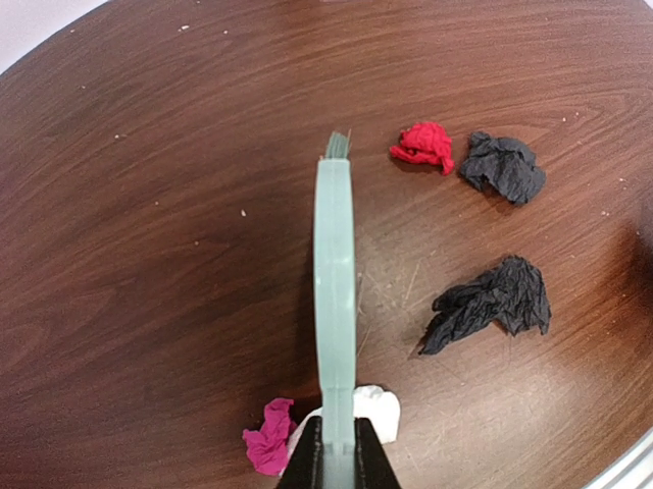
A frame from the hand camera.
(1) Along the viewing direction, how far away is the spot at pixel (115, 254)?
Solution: 22.2 cm
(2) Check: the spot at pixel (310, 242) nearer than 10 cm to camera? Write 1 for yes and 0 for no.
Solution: 0
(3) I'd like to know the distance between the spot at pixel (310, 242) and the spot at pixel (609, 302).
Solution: 23.0 cm
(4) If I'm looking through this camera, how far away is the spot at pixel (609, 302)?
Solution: 20.3 cm
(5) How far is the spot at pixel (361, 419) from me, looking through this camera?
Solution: 8.8 cm
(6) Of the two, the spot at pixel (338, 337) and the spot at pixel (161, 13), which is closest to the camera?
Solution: the spot at pixel (338, 337)
